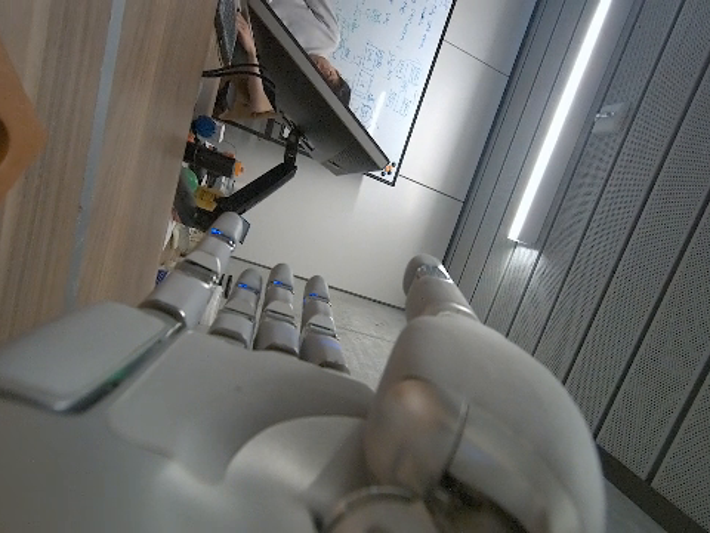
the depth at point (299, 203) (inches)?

87.5 inches.

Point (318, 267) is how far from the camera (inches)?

92.7 inches.

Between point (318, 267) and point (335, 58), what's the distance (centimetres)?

120.9 centimetres.

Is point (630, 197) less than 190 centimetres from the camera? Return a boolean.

True

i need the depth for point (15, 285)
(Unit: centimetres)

21.7 centimetres.

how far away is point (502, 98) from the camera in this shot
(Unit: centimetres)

236.5 centimetres.

